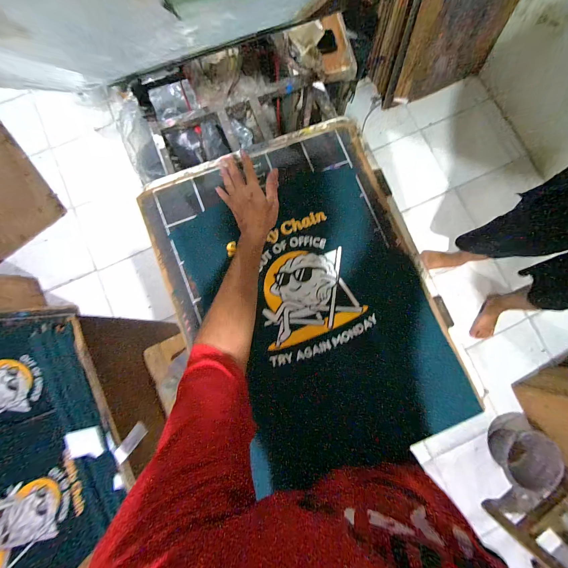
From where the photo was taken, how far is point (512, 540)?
115.7 cm

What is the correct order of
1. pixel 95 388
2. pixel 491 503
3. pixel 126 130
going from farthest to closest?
pixel 491 503 > pixel 126 130 > pixel 95 388

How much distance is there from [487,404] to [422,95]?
5.726ft

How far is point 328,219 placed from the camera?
2.159 ft

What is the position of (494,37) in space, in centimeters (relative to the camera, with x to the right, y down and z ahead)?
(111.3, -130.9, 135.7)

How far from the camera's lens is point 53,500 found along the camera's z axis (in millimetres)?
990

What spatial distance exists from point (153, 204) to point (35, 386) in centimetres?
106.5

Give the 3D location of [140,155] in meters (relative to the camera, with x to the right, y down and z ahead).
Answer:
(-0.588, -0.526, 1.050)

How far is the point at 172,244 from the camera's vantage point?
2.107ft

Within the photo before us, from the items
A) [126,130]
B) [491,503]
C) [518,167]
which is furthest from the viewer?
[518,167]

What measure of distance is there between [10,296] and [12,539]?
3.202ft

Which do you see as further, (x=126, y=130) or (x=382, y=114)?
(x=382, y=114)

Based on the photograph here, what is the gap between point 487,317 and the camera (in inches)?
52.34

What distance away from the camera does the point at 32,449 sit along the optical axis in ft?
3.42

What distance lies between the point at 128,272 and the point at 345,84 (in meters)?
1.39

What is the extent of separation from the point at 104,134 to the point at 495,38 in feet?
7.54

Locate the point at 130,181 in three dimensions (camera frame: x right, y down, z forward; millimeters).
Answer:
(-1021, -683, 1707)

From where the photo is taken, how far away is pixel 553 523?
1.07m

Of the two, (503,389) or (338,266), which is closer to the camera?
(338,266)

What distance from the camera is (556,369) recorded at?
4.608 feet

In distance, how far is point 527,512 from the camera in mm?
1142

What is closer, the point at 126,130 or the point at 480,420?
the point at 126,130

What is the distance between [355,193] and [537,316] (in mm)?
1402
